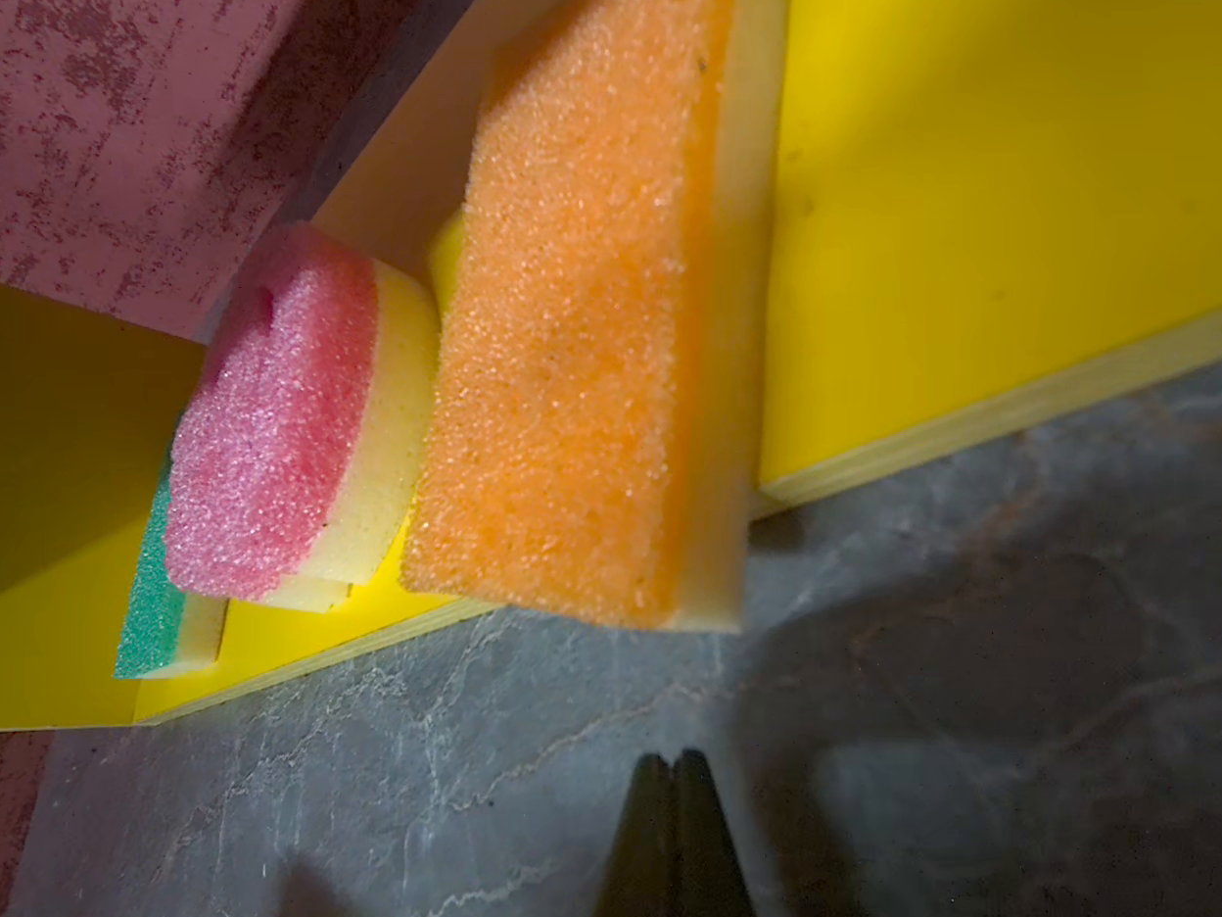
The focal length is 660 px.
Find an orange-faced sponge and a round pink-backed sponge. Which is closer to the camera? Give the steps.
Orange-faced sponge: pixel (590, 448), depth ≈ 9.7 cm
Round pink-backed sponge: pixel (277, 408), depth ≈ 15.8 cm
Compare the depths: 9.7 < 15.8
Closer to the camera: orange-faced sponge
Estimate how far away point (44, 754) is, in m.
0.575
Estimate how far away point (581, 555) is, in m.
0.093
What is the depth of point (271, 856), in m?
0.207
